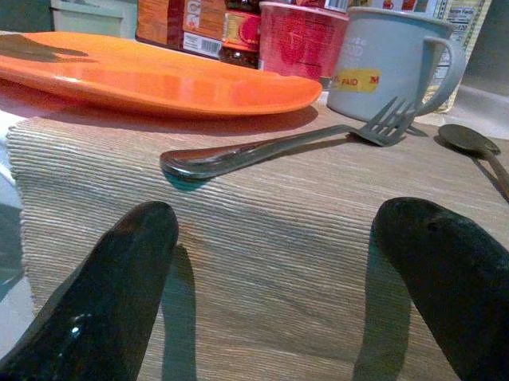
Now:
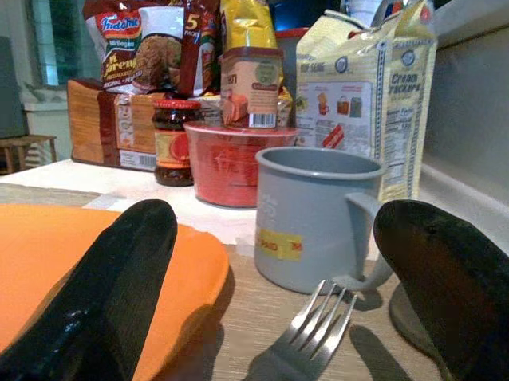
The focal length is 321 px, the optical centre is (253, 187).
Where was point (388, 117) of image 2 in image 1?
[449, 14]
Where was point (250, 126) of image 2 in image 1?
[325, 7]
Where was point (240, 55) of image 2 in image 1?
out of view
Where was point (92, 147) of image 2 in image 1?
[158, 27]
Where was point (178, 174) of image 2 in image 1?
[242, 56]
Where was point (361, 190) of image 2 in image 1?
[437, 35]
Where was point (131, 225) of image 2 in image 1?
on the gripper
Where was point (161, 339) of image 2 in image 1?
[290, 103]
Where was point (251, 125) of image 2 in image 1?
[326, 6]
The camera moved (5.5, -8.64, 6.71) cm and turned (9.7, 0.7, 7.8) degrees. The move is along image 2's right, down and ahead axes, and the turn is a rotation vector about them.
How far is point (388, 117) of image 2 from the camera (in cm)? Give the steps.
Match in image 1: (449, 14)
Lens distortion: small
With the camera's turn undone = (449, 14) rotated by (-9.7, -0.7, -7.8) degrees = (409, 58)
Disparity in y = 58 − 117 = -59 px
Pixels from centre = 58 − 187 = -129 px
Depth = (focal length × move down − pixels from centre × move ahead) / disparity = (321 × (-8.64) − (-129) × 6.71) / (-59) = (-2773.44 − (-865.59)) / (-59) = -1907.85 / (-59) = 32.3 cm
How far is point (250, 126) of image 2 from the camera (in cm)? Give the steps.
Match in image 1: (325, 7)
Lens distortion: small
With the camera's turn undone = (325, 7) rotated by (-9.7, -0.7, -7.8) degrees = (296, 66)
Disparity in y = 66 − 126 = -60 px
Pixels from centre = 66 − 187 = -121 px
Depth = (focal length × move down − pixels from centre × move ahead) / disparity = (321 × (-8.64) − (-121) × 6.71) / (-60) = (-2773.44 − (-811.91)) / (-60) = -1961.53 / (-60) = 32.7 cm
